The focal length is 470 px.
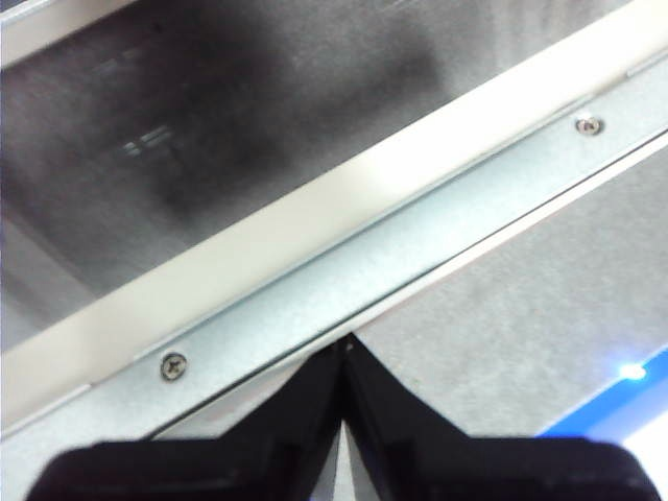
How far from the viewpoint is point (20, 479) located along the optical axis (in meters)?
0.128

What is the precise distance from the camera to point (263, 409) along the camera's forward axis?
0.291 feet

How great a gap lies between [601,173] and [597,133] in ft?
0.043

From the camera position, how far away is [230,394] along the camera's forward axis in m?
0.129

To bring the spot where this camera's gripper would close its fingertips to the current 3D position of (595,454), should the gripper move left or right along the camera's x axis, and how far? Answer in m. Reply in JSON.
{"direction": "right", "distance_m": 0.028}

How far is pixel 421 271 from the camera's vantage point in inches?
5.25

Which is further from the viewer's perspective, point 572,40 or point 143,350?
point 572,40

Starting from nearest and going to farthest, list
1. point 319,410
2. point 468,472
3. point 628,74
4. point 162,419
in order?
point 468,472 < point 319,410 < point 162,419 < point 628,74

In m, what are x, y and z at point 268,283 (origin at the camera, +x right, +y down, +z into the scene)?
(-0.021, 0.009, 0.138)

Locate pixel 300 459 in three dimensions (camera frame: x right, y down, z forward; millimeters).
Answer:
(-6, 31, 71)

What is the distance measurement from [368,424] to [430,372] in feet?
0.660

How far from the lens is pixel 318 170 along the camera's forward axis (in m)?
0.293

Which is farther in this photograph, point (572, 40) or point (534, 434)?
point (534, 434)

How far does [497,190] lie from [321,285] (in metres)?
0.058

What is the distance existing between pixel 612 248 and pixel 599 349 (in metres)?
0.061

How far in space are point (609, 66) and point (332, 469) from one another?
144mm

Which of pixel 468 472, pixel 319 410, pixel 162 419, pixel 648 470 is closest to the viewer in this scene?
pixel 468 472

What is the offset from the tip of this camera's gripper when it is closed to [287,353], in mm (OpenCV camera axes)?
(-16, -2, 7)

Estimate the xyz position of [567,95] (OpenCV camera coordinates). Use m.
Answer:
(0.070, -0.048, 0.148)

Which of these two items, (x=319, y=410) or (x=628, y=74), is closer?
(x=319, y=410)

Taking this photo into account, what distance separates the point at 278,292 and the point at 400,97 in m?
0.201

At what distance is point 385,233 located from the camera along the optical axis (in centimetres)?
13.9

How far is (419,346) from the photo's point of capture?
0.277 m

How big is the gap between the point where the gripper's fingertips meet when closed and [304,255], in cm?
3.5

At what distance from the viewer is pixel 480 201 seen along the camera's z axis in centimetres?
13.8

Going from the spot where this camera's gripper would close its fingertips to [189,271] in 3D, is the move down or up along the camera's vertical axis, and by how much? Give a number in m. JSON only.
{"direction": "up", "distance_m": 0.023}

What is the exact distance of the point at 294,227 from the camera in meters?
0.144
